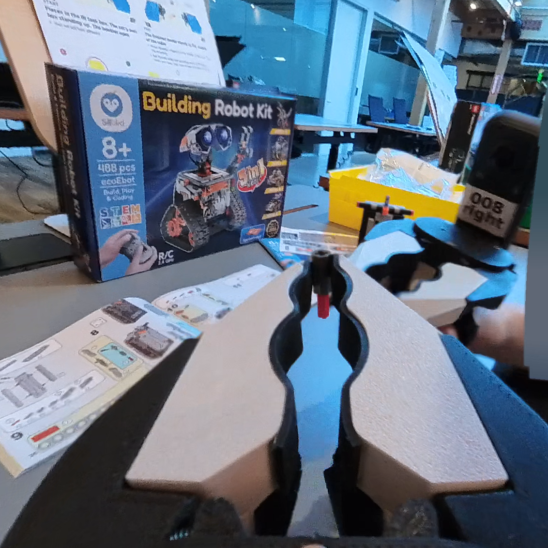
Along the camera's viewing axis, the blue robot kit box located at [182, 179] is 20.6 inches out.
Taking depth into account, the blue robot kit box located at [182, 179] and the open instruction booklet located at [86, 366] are 10.5 inches apart.
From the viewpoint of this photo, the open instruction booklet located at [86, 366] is 13.6 inches away.
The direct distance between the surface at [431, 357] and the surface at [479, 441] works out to 0.9 inches.
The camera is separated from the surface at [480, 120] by 46.0 inches.
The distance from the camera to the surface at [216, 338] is 3.8 inches.
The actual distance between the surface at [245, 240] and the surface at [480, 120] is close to 38.0 inches.
